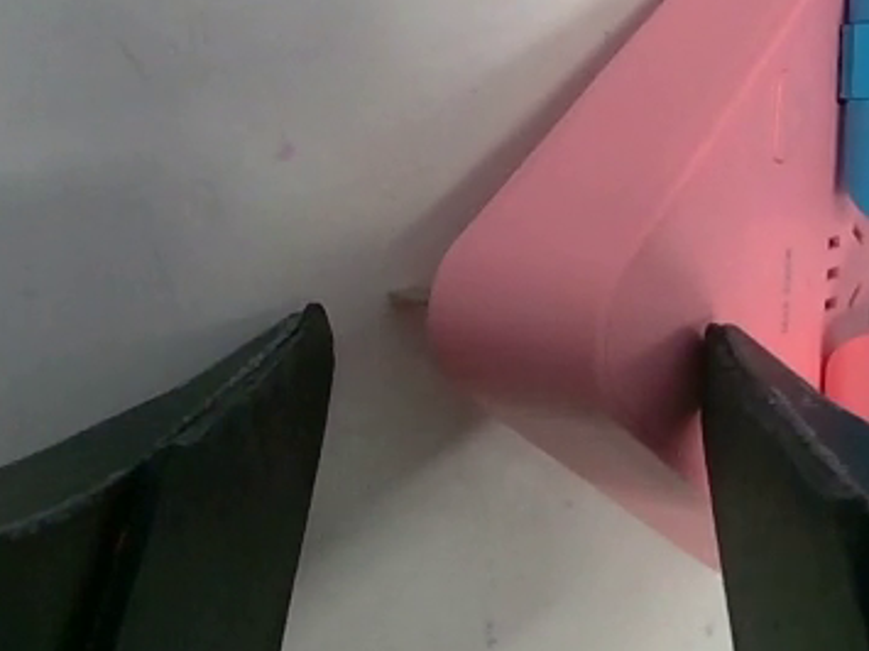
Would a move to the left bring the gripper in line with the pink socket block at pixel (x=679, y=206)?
no
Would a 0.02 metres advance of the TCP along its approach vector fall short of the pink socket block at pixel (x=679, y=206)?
no
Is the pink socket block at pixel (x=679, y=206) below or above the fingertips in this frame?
above
